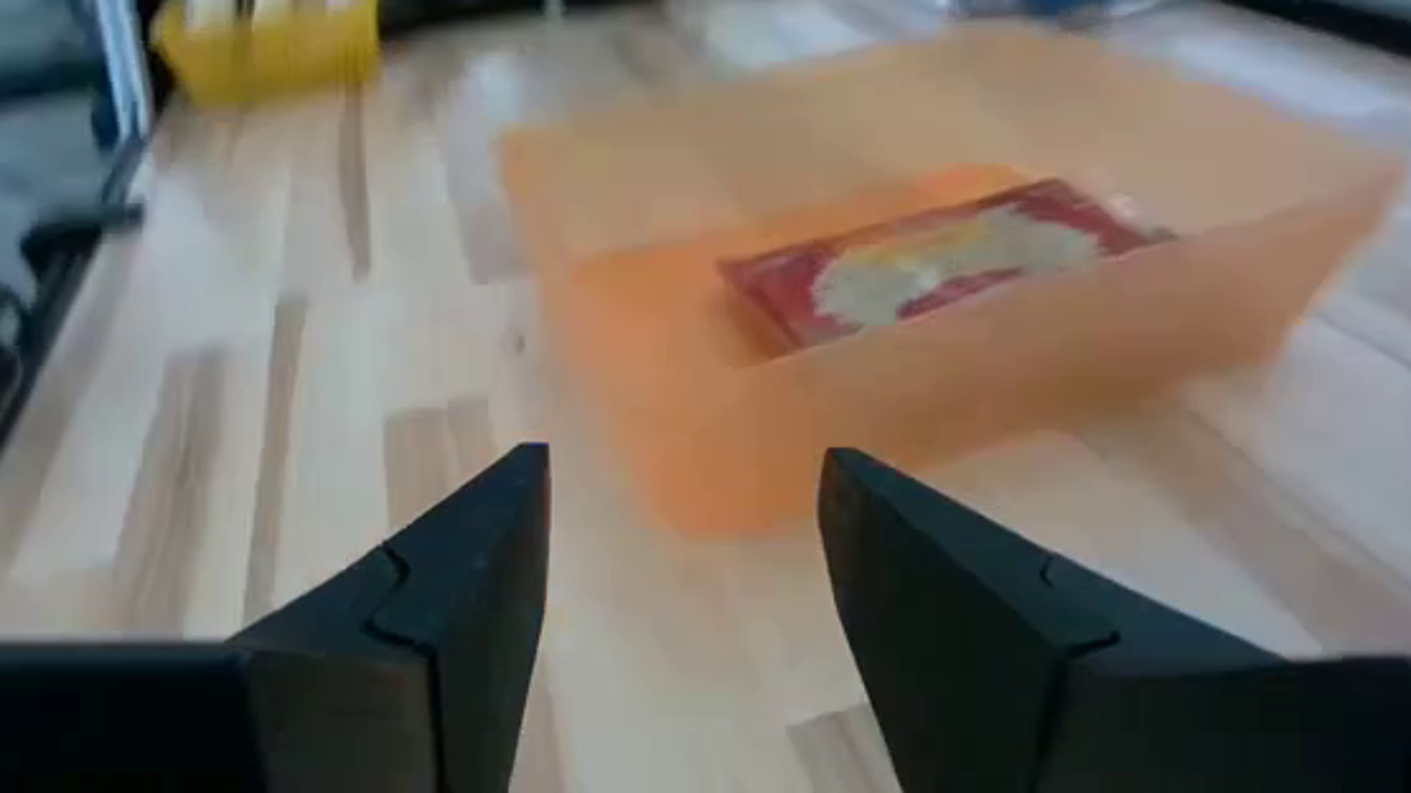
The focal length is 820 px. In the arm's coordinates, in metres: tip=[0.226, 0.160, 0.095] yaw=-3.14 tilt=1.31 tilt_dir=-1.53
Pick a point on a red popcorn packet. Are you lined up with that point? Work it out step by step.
Red popcorn packet: at (873, 275)
Going straight down, the gripper lands: below the picture
Offset right in the picture ≈ 0.078 m
Offset up in the picture ≈ 0.195 m
Picture right, in the arm's axes = (cos(yaw), sin(yaw)) = (cos(-3.14), sin(-3.14)) = (-1.000, -0.002)
Picture up, in the arm's axes = (-sin(yaw), cos(yaw)) = (0.002, -1.000)
Move = offset right * picture right + offset up * picture up = 0.078 * (-1.000, -0.002) + 0.195 * (0.002, -1.000) = (-0.078, -0.195) m
New position = tip + move = (0.226, 0.160) + (-0.078, -0.195) = (0.148, -0.035) m
Length of the move = sqrt((-0.078)^2 + (-0.195)^2) = 0.210 m
Lined up (within 0.02 m)? 0.210 >= 0.02, so no
